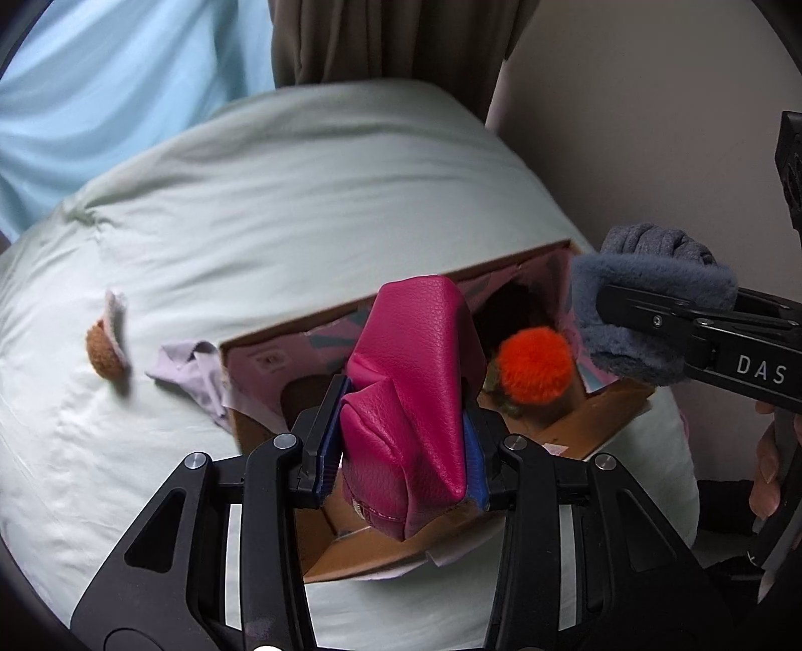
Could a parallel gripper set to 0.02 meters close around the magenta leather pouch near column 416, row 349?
no
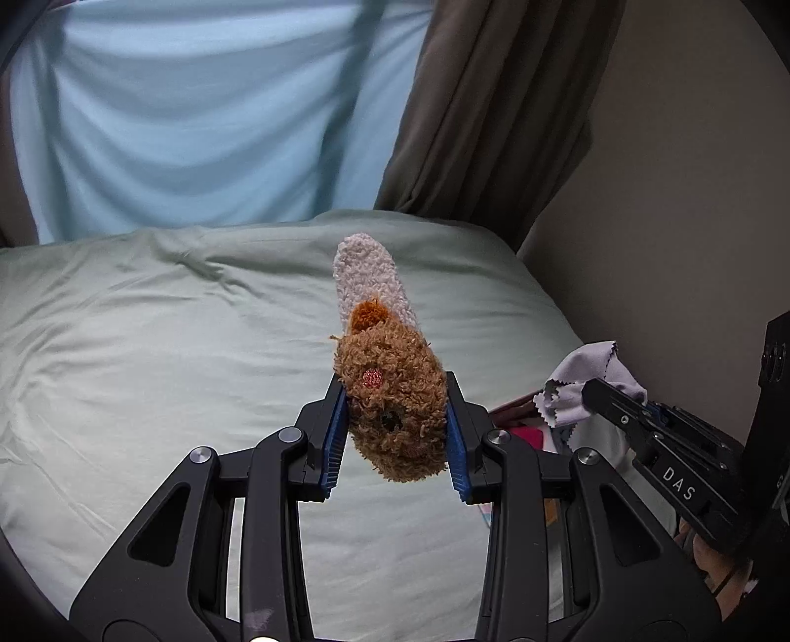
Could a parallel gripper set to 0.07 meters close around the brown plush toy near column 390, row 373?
yes
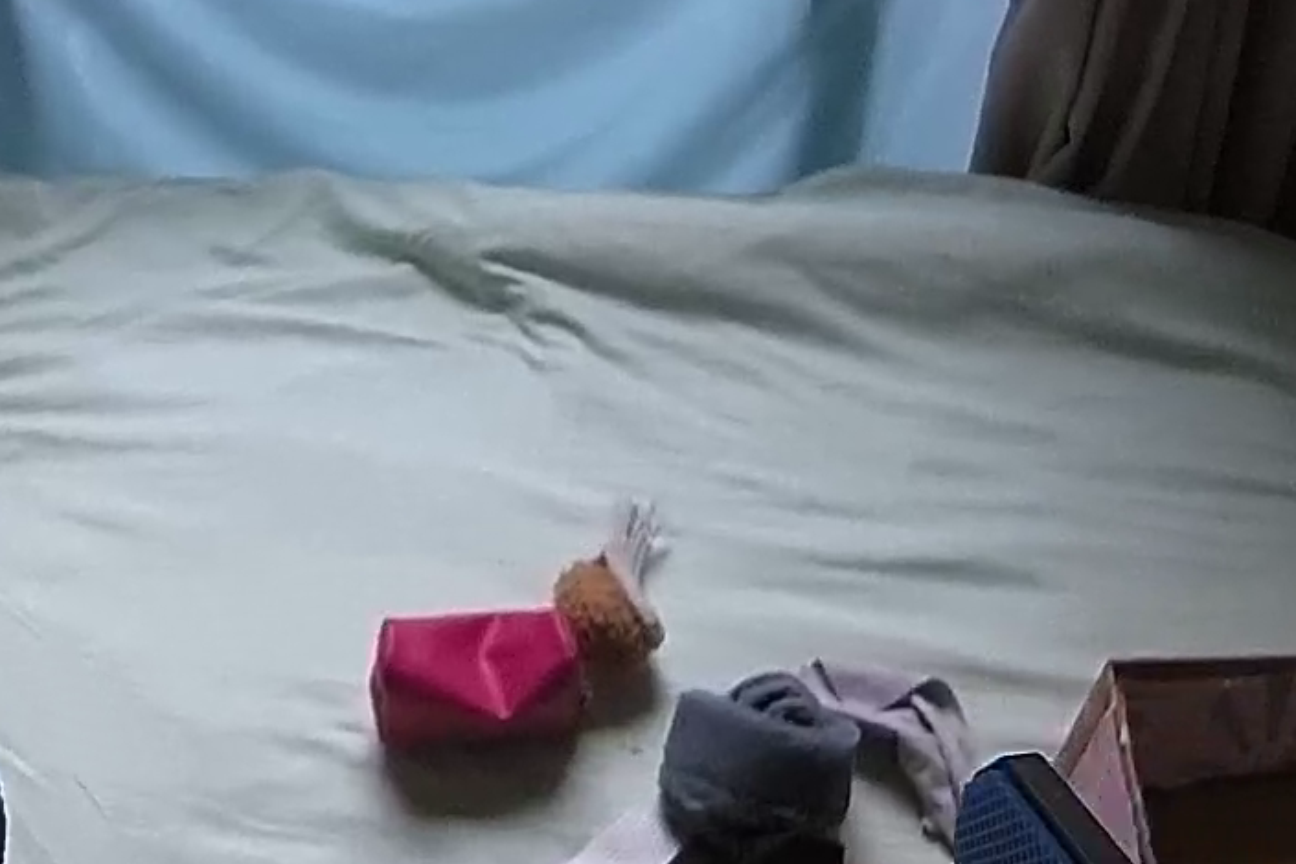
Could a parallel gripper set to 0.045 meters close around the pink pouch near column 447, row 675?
no
